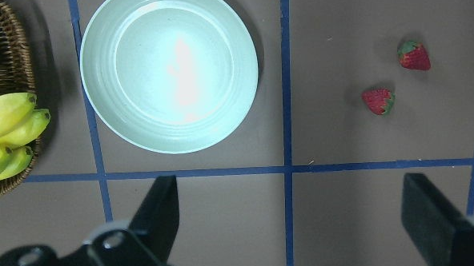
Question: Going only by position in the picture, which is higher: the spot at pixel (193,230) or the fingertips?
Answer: the fingertips

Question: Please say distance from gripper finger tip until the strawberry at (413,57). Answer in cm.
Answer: 30.3 cm

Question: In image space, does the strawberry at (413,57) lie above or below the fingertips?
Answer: above

